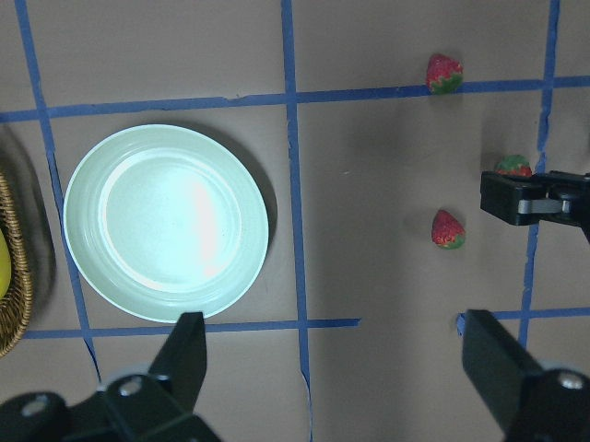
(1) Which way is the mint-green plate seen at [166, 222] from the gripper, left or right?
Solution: left
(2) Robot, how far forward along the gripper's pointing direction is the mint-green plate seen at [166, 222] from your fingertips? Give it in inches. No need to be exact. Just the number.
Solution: 11
